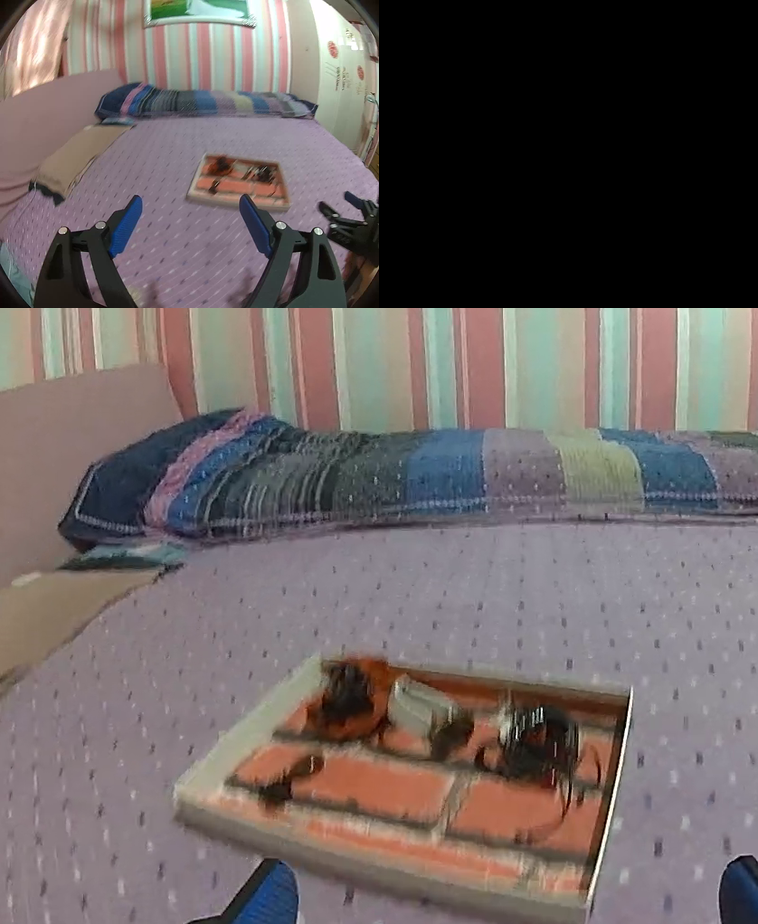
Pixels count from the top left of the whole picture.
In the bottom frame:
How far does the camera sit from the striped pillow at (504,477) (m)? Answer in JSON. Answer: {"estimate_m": 1.117}
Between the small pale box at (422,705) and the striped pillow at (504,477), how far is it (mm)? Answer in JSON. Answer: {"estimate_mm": 777}
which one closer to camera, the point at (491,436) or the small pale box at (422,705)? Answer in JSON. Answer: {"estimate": "small pale box at (422,705)"}
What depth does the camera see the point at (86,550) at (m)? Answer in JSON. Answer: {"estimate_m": 1.373}
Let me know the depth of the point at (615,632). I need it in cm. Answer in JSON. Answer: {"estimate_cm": 62.2}
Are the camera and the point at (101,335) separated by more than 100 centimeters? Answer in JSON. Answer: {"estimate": true}
